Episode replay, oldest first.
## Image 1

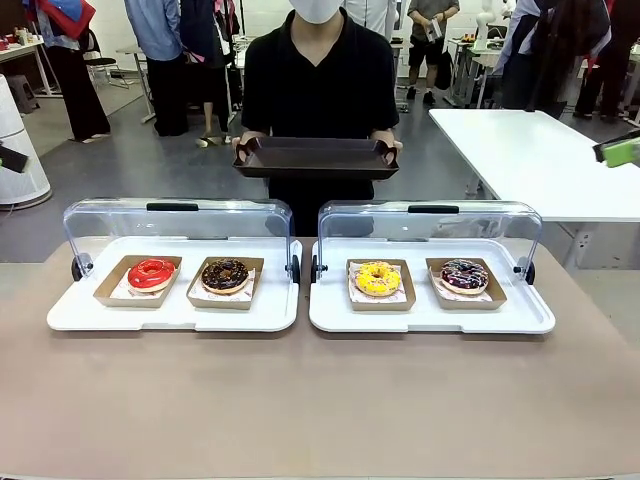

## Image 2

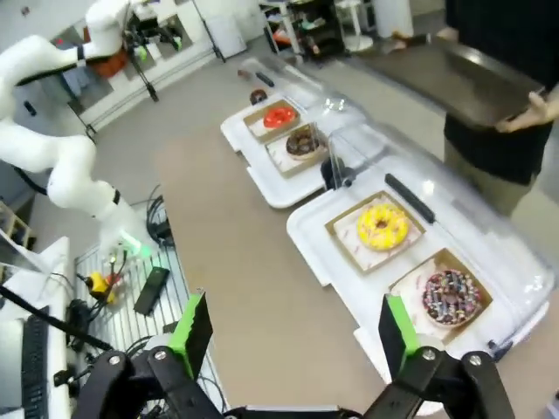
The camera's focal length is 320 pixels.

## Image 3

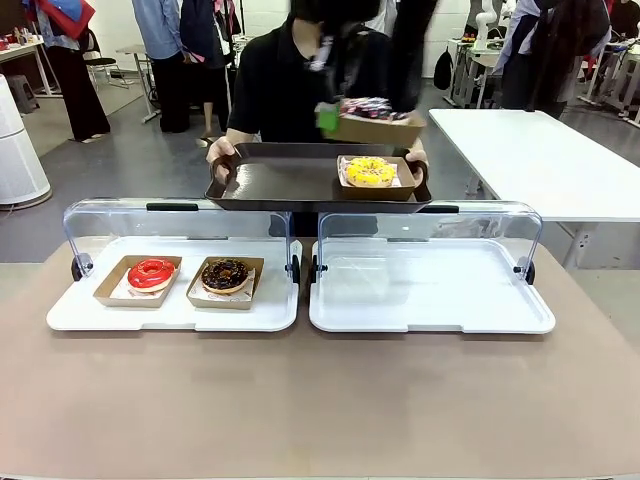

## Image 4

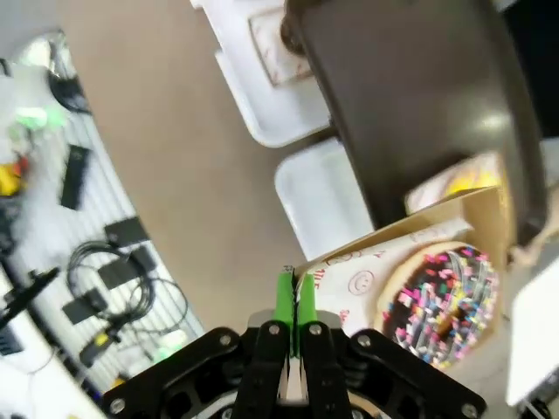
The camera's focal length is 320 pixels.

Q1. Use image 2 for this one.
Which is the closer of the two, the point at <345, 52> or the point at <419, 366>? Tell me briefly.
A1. That would be the point at <419, 366>.

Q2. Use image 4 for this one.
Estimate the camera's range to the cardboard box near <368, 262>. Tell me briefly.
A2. The depth is 6.4 inches.

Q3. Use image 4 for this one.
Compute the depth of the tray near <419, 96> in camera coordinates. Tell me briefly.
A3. Close to 12.7 inches.

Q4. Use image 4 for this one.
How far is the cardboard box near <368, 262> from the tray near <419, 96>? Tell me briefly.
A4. Roughly 10.0 inches in a straight line.

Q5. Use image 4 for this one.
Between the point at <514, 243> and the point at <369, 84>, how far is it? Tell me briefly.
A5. Roughly 12.6 inches.

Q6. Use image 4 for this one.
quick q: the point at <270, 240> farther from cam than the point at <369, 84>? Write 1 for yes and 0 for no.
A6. 1

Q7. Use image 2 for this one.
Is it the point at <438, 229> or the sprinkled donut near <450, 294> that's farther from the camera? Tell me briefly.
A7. The sprinkled donut near <450, 294>.

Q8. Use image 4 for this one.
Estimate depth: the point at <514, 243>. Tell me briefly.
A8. Roughly 15.2 inches.

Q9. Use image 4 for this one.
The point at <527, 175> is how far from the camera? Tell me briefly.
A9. I'd estimate 14.6 inches.

